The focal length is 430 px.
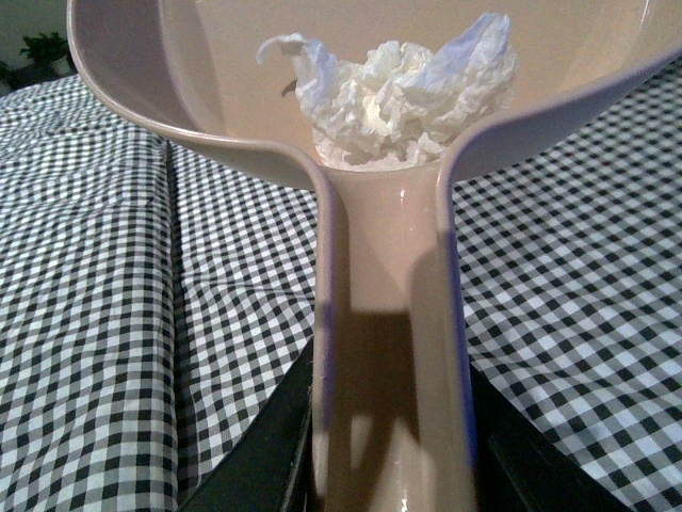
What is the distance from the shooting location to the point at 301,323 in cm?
45.5

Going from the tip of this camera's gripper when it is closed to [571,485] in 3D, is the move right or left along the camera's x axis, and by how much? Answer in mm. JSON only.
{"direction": "right", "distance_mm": 26}

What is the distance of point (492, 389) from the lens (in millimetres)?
85

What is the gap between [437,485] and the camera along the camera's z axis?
73 millimetres

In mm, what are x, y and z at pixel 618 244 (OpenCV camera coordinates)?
(288, -18, 436)

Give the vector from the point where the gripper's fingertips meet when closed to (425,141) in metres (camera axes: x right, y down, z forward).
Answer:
(0.019, -0.061, 0.037)

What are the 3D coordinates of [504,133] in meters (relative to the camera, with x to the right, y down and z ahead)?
(0.036, -0.028, 0.092)

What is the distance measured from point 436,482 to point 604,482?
11.99 inches

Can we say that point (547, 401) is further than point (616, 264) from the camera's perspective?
No

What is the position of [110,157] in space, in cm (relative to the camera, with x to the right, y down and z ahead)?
(-39.5, -18.0, 72.5)

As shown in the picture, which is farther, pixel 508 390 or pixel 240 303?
pixel 240 303

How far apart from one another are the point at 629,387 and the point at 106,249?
0.56m

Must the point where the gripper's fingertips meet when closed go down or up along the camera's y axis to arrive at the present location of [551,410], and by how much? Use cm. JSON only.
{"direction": "down", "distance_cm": 9.6}

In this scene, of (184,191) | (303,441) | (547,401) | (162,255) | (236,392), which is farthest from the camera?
(184,191)

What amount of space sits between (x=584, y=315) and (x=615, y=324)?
0.03 metres

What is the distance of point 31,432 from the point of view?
0.35 meters

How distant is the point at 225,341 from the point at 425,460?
1.370 feet

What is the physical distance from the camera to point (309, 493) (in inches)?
2.76

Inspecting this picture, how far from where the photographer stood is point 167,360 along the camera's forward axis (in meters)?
0.42

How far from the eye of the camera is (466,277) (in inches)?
17.74

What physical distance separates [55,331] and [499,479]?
47.9 centimetres

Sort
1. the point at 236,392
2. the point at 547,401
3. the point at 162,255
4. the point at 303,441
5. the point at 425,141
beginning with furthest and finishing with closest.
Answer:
the point at 162,255
the point at 236,392
the point at 547,401
the point at 425,141
the point at 303,441

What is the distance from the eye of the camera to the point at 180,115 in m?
0.17

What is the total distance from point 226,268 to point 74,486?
29.4 cm

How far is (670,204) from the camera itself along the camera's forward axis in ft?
1.50

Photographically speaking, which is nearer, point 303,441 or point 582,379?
point 303,441

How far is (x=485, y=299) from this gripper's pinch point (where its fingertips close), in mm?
353
